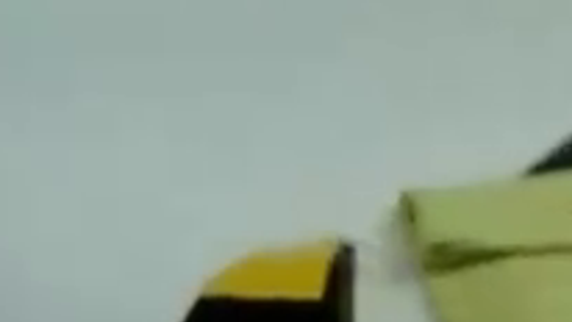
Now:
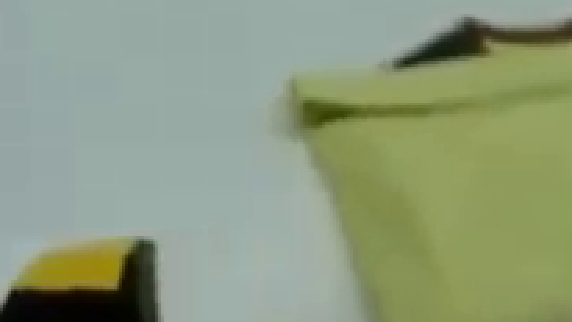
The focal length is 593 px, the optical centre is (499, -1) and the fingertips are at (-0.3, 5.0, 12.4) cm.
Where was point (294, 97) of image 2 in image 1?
[413, 222]
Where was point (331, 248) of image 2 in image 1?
out of view
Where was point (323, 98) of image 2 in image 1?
[459, 238]
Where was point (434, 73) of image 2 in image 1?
out of view
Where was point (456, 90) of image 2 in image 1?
out of view
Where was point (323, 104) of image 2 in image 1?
[460, 246]
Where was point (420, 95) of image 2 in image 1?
out of view
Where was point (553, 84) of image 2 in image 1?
out of view
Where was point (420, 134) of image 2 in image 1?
out of view
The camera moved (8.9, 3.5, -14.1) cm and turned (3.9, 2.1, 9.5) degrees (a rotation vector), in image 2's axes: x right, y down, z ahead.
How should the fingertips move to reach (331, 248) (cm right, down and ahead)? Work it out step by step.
Match in image 1: out of view, so can't triangulate
Depth ~ 26.2 cm
Right of the camera ~ -8.2 cm
Down from the camera ~ 12.1 cm
From the fingertips = (right, down, depth) - fingertips = (-8.2, 12.1, 26.2) - (-0.3, 5.0, 12.4) = (-7.9, 7.1, 13.8) cm
Between the fingers? no
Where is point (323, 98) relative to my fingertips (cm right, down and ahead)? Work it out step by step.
Match in image 1: (459, 238)
Lens distortion: large, but it mostly cancels out here
Corrected for the turn = (459, 238) rotated by (-3.9, -2.1, -9.5) degrees = (480, 292)
Shift in y = 292 - 98 = 194 px
Pixels from centre = 292 - (-1) = 293 px
Depth = (focal length * move down - pixels from centre * move ahead) / shift = (593 * 3.5 - 293 * (-14.1)) / 194 = (2075.5 - (-4131.3)) / 194 = 6206.8 / 194 = 32.0 cm
Right of the camera ~ -9.9 cm
Down from the camera ~ 5.6 cm
From the fingertips = (right, down, depth) - fingertips = (-9.9, 5.6, 32.0) - (-0.3, 5.0, 12.4) = (-9.6, 0.6, 19.6) cm
Between the fingers? no
